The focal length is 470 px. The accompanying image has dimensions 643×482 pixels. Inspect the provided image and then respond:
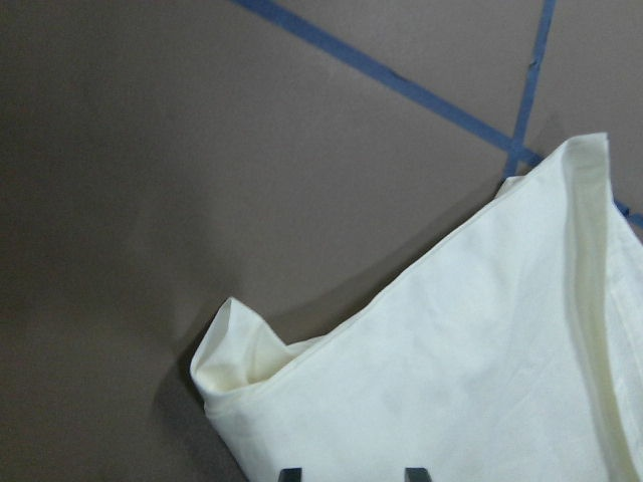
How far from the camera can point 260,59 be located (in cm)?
21.1

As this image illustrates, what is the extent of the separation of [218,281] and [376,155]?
0.330 ft

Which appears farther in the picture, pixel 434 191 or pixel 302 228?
pixel 434 191

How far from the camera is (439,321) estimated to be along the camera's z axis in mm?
252

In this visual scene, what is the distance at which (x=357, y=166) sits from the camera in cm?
23.3

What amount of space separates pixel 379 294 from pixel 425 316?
0.032m

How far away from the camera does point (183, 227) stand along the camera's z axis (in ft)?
0.655

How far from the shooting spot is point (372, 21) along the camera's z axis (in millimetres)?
234

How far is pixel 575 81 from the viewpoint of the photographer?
0.998 feet

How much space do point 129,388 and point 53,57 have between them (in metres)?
0.133

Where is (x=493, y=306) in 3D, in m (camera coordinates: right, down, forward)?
(0.099, 0.036, 0.268)

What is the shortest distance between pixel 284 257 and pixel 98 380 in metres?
0.093

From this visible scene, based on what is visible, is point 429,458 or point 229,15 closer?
point 229,15

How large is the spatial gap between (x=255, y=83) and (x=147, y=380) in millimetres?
137

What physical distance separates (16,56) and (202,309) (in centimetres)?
12.0

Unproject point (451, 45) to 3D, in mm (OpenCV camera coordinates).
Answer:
(72, -110, 258)

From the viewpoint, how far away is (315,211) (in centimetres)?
22.5

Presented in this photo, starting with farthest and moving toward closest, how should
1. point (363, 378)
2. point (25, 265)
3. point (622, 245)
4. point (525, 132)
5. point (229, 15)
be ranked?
point (622, 245)
point (525, 132)
point (363, 378)
point (229, 15)
point (25, 265)

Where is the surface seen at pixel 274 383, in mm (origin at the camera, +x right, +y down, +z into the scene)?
(-20, 60, 202)

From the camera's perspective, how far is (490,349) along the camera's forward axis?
0.270 m

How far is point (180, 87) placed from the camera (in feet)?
0.647

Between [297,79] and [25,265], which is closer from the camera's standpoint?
[25,265]

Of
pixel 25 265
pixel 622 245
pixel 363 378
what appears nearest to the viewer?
pixel 25 265
